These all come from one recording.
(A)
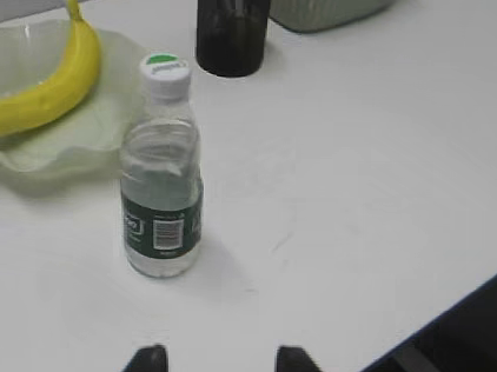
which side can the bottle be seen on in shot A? Left.
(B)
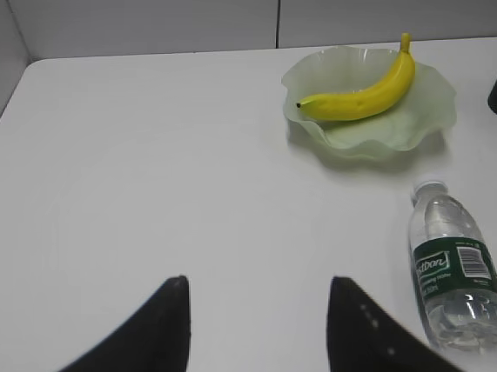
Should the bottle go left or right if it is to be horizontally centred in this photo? Left.
